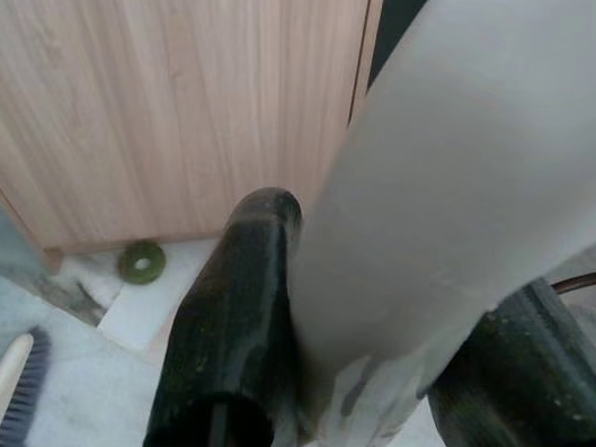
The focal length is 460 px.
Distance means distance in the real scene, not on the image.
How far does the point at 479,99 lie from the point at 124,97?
2.028ft

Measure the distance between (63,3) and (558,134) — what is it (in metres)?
0.58

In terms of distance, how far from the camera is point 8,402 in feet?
2.38

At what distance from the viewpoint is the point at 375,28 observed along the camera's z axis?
22.58 inches

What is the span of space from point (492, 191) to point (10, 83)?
2.158 feet

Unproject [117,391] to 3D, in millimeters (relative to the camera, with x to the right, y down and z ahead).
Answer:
(-303, 282, 761)

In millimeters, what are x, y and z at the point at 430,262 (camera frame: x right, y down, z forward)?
(20, 6, 71)

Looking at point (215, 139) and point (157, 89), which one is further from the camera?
point (215, 139)

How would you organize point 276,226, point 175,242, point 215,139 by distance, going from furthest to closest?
point 175,242
point 215,139
point 276,226

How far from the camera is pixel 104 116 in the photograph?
0.62 metres

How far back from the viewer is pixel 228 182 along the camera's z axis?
756mm

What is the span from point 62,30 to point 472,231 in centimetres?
59.1

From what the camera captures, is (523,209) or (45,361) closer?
(523,209)

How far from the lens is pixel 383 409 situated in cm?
7.3

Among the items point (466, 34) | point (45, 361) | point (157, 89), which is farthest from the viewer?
point (45, 361)

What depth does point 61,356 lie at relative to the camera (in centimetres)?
79.2

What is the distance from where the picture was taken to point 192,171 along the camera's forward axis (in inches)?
28.60

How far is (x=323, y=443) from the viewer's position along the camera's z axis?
78mm

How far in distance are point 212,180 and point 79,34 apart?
0.30m

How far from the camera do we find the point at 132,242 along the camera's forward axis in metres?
0.88

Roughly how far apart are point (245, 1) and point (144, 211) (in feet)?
1.34

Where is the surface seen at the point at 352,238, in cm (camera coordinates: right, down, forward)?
(0.9, 0.2, 7.4)

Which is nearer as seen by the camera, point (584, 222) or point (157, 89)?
point (584, 222)
